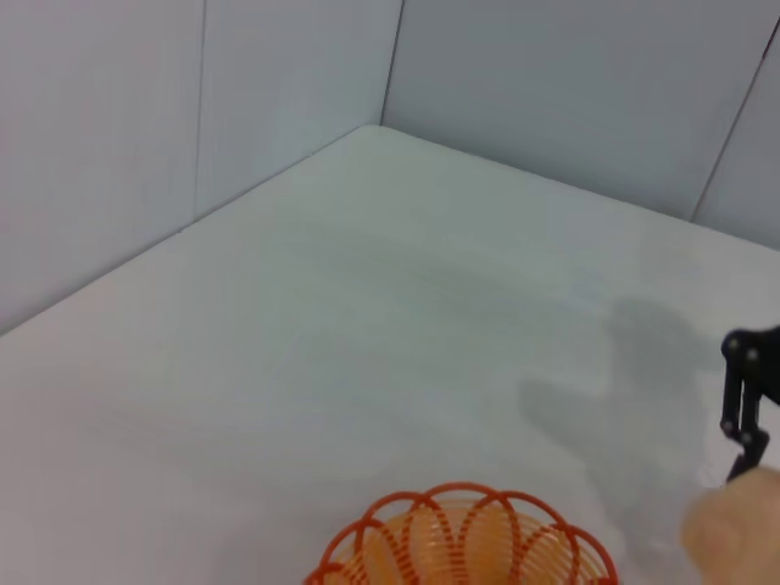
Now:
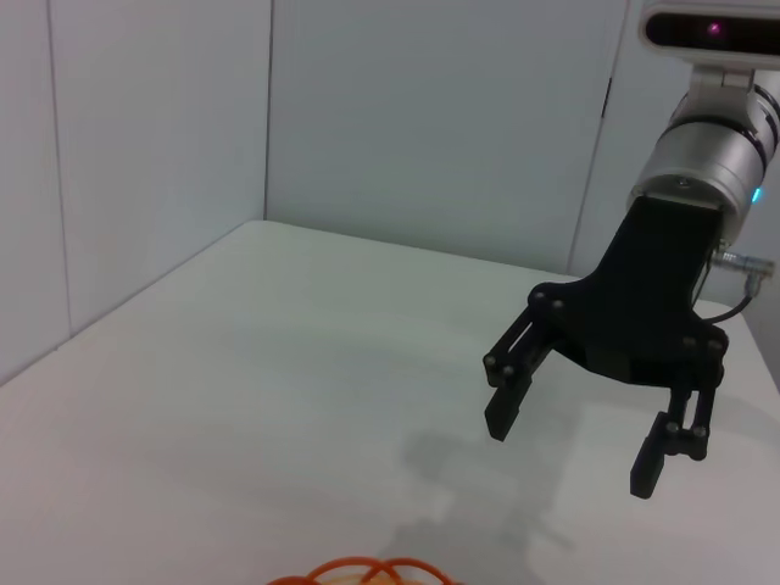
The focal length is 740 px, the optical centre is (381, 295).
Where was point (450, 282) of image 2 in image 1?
[566, 215]
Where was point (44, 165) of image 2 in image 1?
[191, 45]
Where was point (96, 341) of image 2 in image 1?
[218, 229]
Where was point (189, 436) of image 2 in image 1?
[303, 336]
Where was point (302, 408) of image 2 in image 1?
[412, 325]
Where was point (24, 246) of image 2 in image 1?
[165, 126]
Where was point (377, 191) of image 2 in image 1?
[502, 110]
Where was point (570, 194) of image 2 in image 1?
[712, 138]
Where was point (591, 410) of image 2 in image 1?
[705, 370]
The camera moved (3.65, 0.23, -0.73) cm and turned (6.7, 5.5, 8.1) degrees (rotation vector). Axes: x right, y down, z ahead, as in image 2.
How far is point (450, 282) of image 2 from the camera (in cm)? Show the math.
Match in image 1: (566, 215)
Lens distortion: small
Without the rotation = (566, 215) rotated by (-6.7, -5.5, -8.1) degrees = (484, 283)
Parallax in x = 484 - 450 = 34 px
Pixels from centre = 484 - 381 = 103 px
Depth = (focal length × move right - pixels from centre × move ahead) / parallax = (740 × 3.65 - 103 × (-0.73)) / 34 = (2701 - (-75.19)) / 34 = 2776.19 / 34 = 81.7 cm
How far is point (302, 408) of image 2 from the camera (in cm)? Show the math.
Match in image 1: (412, 325)
Lens distortion: small
Without the rotation = (412, 325) rotated by (-6.7, -5.5, -8.1) degrees = (351, 413)
Parallax in x = 351 - 302 = 49 px
Pixels from centre = 351 - 381 = -30 px
Depth = (focal length × move right - pixels from centre × move ahead) / parallax = (740 × 3.65 - (-30) × (-0.73)) / 49 = (2701 - 21.9) / 49 = 2679.1 / 49 = 54.7 cm
